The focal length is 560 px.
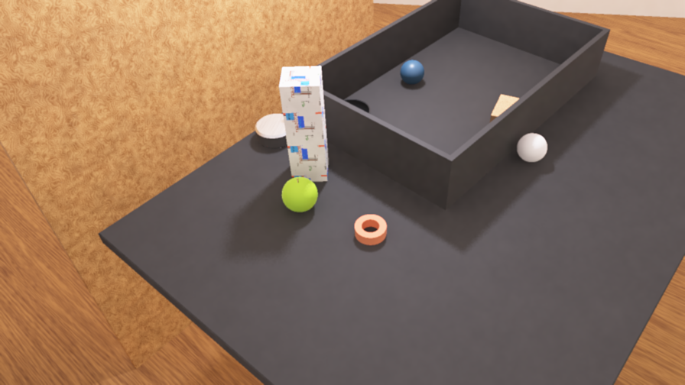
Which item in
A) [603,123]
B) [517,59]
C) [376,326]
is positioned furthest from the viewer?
[517,59]

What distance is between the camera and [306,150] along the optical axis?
1.043 m

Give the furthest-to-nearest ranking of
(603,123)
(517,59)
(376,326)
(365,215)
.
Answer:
1. (517,59)
2. (603,123)
3. (365,215)
4. (376,326)

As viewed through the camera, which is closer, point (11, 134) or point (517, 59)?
point (11, 134)

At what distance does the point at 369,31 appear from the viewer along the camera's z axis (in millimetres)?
1901

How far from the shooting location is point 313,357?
0.822 m

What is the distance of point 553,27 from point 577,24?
0.200ft

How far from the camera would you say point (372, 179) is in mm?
1097

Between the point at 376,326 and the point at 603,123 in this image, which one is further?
the point at 603,123

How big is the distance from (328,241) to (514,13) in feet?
2.630

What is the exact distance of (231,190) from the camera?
1.091 m

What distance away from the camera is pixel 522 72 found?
1.344m

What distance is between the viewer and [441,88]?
1.312m

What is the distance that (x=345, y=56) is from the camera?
1225 mm

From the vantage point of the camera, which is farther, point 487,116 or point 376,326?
point 487,116

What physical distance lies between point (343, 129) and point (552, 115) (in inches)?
18.58

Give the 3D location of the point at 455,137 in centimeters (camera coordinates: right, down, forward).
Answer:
(23.9, -11.7, 117.7)

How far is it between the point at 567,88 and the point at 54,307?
1762 mm

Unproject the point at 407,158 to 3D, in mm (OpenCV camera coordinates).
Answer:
(119, -63, 1026)

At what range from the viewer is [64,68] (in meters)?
1.143

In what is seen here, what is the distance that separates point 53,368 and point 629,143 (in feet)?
5.734

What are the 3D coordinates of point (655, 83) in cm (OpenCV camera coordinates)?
(72.9, -25.4, 129.3)

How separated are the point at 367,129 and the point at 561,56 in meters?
0.602
